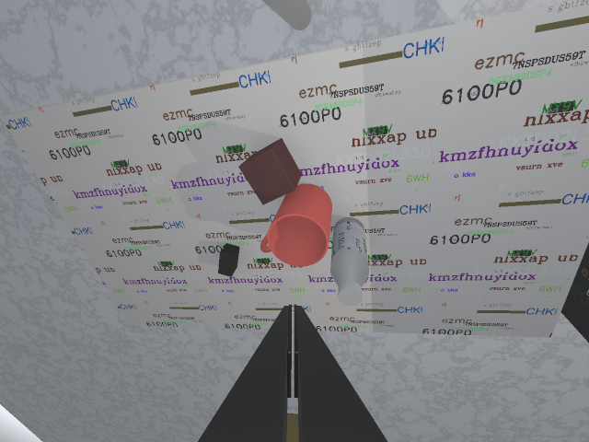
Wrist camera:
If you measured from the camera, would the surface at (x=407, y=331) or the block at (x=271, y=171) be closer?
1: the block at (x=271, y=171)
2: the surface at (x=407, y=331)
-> 1
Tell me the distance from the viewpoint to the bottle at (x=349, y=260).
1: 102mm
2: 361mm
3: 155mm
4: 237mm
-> 2
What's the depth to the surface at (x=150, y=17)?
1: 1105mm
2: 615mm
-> 1
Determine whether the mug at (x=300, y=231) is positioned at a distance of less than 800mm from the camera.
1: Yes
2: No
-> 1
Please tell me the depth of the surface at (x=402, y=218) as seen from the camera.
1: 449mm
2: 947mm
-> 1
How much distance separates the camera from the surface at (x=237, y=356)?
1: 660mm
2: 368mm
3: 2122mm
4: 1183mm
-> 3
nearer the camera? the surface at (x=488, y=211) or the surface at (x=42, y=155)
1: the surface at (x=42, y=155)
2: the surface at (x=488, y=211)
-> 2
